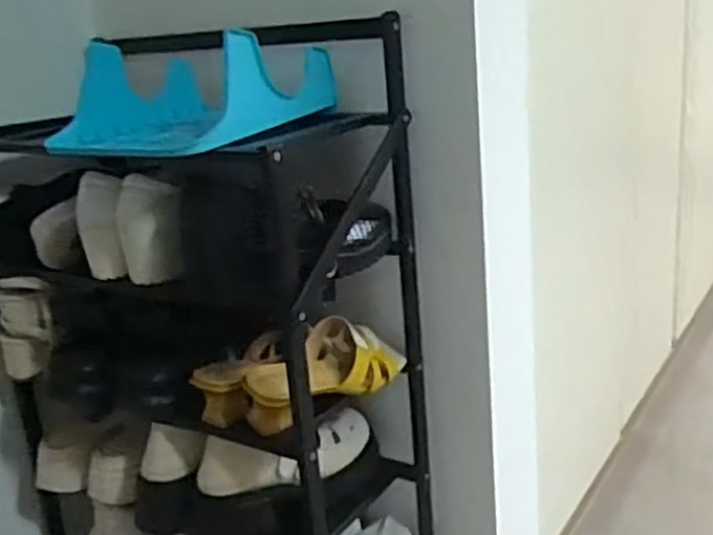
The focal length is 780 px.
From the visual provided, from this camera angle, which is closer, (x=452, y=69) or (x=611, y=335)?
(x=452, y=69)

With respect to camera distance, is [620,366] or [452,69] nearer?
[452,69]

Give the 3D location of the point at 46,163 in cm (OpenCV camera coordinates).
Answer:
(-35.6, -12.0, 90.6)

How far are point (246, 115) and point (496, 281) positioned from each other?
343mm

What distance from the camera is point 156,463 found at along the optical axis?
889mm

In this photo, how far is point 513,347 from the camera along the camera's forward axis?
37.48 inches

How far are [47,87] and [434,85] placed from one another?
58.5 centimetres

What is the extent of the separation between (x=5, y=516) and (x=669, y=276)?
1332mm

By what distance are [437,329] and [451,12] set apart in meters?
0.356

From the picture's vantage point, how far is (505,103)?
85.6 cm

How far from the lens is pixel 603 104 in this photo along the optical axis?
1419mm

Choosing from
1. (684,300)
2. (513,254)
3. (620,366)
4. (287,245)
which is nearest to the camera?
(287,245)

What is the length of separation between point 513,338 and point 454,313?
0.294ft

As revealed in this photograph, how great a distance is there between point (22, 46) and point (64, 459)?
21.84 inches

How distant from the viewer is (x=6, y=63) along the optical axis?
1.043 metres

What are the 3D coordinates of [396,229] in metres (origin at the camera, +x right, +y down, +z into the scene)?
(0.045, -0.043, 0.874)

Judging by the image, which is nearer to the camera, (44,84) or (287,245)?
(287,245)

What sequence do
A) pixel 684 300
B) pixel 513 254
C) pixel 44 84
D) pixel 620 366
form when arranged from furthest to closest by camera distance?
pixel 684 300 > pixel 620 366 > pixel 44 84 > pixel 513 254

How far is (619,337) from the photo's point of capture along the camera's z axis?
1470 mm

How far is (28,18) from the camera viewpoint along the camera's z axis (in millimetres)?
1072

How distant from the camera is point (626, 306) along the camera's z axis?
147.4 cm

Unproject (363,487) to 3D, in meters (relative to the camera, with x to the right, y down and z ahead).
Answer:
(0.009, 0.268, 0.953)

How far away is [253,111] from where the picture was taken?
76.0 centimetres
